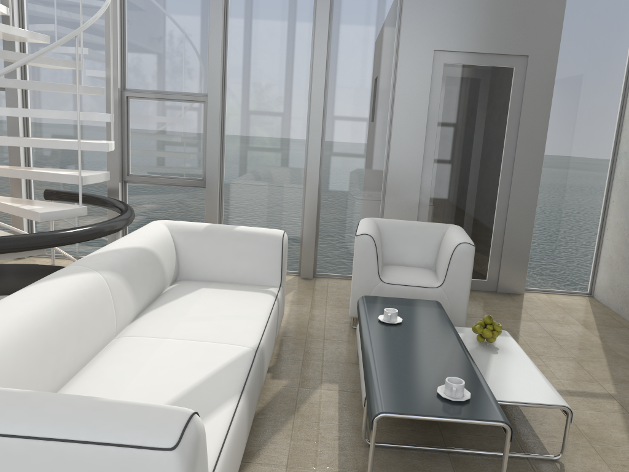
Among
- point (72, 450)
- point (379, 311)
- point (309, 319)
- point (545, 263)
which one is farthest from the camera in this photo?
point (545, 263)

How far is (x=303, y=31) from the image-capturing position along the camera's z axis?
477cm

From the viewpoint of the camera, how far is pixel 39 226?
17.2 ft

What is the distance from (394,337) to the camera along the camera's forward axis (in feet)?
9.01

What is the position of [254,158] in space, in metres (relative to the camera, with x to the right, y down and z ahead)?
(-0.55, -0.72, 5.01)

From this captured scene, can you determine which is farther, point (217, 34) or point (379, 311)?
point (217, 34)

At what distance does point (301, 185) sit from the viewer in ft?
16.5

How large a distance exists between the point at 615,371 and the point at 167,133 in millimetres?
4034

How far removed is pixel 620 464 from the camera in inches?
96.7

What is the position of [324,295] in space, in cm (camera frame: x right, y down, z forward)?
(9, 51, 462)

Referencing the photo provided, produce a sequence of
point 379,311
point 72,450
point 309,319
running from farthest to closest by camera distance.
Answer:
point 309,319 → point 379,311 → point 72,450

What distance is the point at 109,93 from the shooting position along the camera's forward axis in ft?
15.9

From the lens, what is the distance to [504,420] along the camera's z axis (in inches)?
79.4

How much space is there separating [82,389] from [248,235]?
1698mm

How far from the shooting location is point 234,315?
2926mm

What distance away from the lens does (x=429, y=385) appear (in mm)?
2252

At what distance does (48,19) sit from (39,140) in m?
1.72

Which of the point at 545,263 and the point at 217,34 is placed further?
the point at 545,263

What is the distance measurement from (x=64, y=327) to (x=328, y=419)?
1.31 m

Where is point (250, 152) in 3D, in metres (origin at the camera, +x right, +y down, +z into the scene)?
(-0.58, -0.77, 5.00)

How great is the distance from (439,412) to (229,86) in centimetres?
370

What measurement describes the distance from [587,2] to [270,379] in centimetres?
410

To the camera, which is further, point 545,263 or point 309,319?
point 545,263
